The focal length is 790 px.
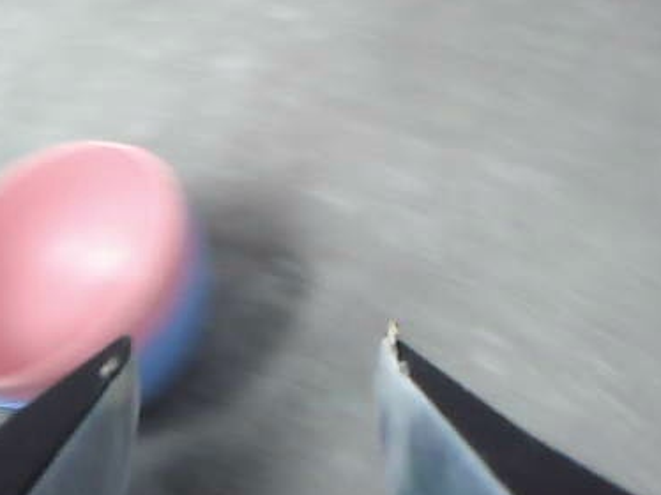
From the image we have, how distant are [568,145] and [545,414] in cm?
16.5

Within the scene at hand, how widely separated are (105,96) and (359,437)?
35.7 centimetres

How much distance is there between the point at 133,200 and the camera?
1.431 ft

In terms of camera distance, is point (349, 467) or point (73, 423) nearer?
point (73, 423)

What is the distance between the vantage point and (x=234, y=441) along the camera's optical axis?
406 mm

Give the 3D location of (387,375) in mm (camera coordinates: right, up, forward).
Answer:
(9, -19, 124)

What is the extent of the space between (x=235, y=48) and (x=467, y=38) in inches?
6.92

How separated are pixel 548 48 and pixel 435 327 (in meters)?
0.214

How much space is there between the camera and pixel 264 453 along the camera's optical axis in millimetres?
399

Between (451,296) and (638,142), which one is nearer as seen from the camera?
(451,296)

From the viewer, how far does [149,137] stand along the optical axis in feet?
1.856

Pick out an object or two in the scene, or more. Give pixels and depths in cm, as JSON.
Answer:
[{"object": "red bowl", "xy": [53, 264], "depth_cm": 45.5}]

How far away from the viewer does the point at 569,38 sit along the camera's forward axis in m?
0.519

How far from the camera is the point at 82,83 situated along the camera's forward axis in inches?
24.68

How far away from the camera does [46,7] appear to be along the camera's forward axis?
0.713 metres

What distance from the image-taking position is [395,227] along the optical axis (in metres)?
0.463

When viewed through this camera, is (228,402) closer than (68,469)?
No

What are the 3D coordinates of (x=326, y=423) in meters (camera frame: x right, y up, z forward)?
(-0.003, -0.087, 0.401)
